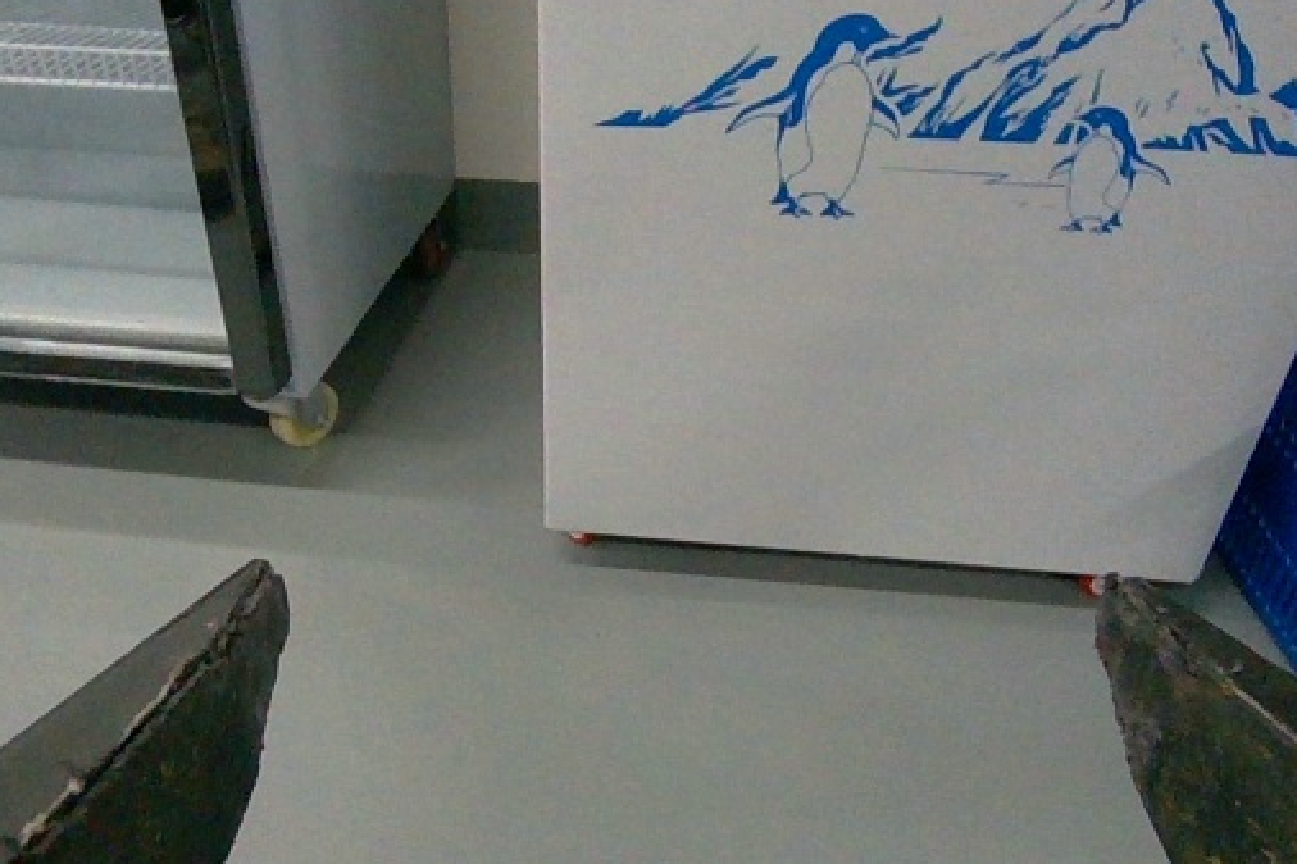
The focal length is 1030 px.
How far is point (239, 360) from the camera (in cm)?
81.3
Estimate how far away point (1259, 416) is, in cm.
68.9
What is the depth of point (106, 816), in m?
0.070
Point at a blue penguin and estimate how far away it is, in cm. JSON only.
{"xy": [831, 108], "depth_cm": 62.0}
